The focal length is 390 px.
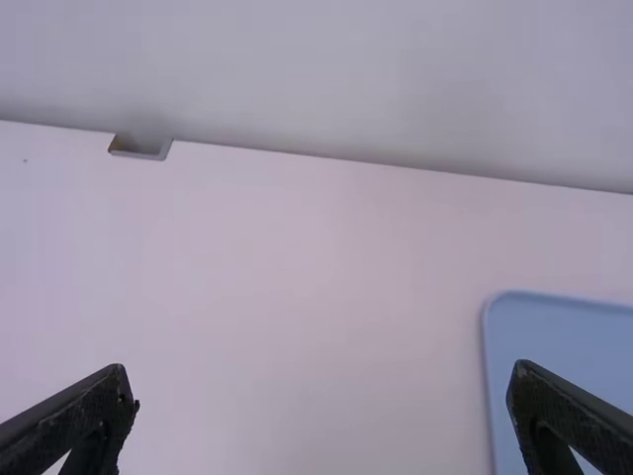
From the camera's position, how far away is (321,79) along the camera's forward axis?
37.5 cm

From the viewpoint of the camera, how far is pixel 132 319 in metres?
0.328

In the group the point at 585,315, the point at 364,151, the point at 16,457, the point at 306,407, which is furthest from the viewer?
the point at 364,151

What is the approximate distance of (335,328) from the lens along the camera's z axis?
0.333 m

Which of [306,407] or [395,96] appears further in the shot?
[395,96]

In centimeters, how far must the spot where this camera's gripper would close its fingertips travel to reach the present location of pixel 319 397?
22.7

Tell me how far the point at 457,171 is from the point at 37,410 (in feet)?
1.497

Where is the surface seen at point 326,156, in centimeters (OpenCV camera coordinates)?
(1.1, -10.1, 46.0)

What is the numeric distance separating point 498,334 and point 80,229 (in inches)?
15.63

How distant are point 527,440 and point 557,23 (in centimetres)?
34.3

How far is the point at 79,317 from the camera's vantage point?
0.326 metres

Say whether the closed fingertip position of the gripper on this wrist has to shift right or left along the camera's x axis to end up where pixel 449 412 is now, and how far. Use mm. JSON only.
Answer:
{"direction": "right", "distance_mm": 103}

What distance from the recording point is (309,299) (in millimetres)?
345

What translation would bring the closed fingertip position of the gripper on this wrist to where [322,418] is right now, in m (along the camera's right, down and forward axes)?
(0.003, 0.100, 0.201)

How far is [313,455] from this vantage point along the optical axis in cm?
28.3

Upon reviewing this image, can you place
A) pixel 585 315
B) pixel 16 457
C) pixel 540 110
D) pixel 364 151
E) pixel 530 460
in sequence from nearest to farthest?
1. pixel 16 457
2. pixel 530 460
3. pixel 585 315
4. pixel 540 110
5. pixel 364 151

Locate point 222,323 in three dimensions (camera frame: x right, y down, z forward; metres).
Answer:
(-0.081, 0.069, 0.330)

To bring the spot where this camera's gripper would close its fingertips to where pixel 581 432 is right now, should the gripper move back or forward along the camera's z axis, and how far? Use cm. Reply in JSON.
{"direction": "back", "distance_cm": 2.6}

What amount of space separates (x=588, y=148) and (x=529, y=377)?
0.422 m

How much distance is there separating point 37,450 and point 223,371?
256 millimetres

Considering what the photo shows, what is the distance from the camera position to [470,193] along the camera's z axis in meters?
0.416

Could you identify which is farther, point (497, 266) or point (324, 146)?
point (324, 146)

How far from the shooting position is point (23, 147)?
41.8cm

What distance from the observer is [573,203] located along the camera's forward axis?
417 millimetres

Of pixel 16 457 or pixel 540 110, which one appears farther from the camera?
pixel 540 110

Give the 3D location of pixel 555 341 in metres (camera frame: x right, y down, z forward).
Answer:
(0.206, 0.087, 0.334)

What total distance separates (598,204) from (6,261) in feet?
1.954
